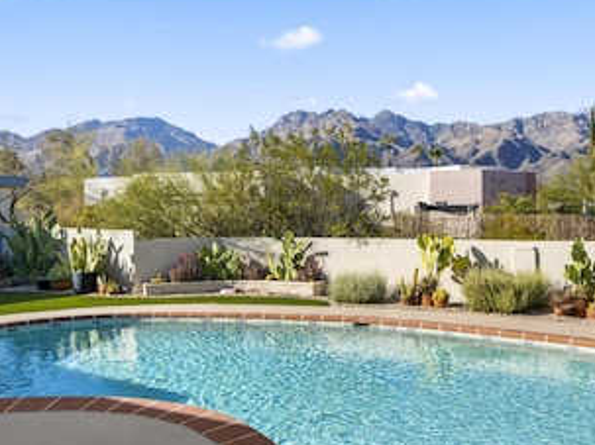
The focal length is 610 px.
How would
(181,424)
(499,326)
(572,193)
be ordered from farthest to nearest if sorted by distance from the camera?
(572,193)
(499,326)
(181,424)

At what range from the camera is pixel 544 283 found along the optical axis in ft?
36.0

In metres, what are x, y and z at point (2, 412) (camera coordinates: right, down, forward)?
(-2.51, 1.67, 5.75)

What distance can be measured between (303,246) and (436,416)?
8.73m

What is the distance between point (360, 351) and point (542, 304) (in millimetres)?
4140

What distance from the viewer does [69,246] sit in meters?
15.4

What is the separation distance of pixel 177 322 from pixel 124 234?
158 inches

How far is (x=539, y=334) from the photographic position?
8773 millimetres

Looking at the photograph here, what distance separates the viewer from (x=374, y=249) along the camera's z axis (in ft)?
44.9

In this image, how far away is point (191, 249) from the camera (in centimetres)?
1560

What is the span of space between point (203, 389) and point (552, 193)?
35.5 m

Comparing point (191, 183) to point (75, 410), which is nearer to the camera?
point (75, 410)

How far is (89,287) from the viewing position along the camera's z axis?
49.2 ft

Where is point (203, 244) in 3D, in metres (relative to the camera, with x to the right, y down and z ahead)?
(-2.23, 0.55, 15.60)

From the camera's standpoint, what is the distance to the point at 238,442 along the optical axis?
4725 mm

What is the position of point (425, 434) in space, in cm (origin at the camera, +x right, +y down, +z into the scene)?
(123, 202, 565)

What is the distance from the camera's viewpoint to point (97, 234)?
15.3 metres

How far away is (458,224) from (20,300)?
988 centimetres

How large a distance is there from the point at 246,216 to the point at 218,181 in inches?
47.1

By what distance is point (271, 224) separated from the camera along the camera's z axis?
54.3 feet

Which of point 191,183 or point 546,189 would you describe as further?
point 546,189

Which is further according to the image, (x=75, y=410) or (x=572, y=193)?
(x=572, y=193)

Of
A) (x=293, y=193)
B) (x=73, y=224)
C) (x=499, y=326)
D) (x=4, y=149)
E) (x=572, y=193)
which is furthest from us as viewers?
(x=4, y=149)
